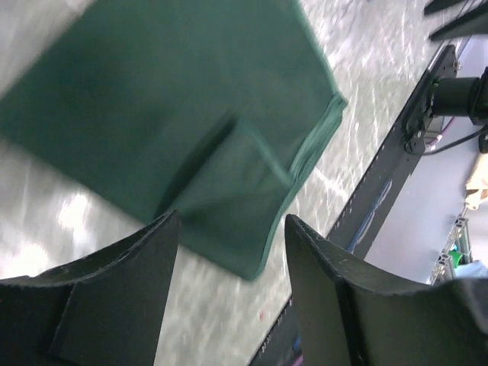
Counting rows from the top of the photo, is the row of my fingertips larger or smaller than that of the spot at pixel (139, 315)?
The row number is smaller for the fingertips.
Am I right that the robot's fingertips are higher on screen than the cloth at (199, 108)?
No.
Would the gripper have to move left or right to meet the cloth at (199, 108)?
Left, I think.
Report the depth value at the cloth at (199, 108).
I'd estimate 23.9cm.
